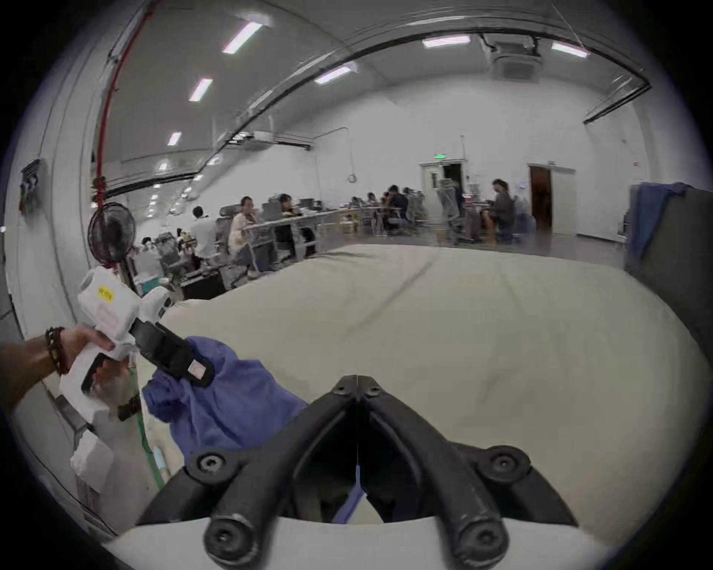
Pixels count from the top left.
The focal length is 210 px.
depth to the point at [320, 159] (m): 7.837
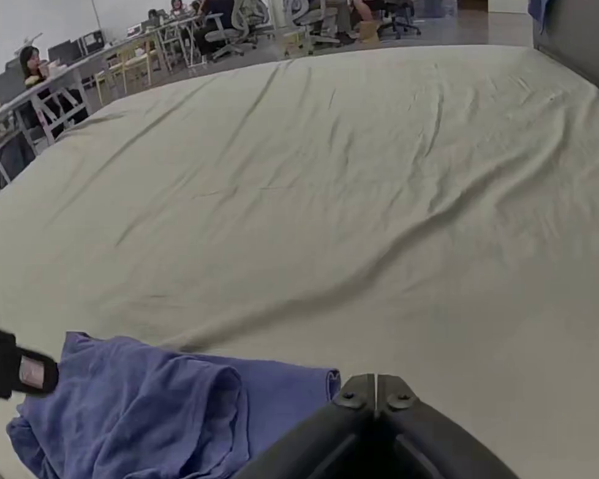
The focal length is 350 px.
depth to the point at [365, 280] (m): 0.357
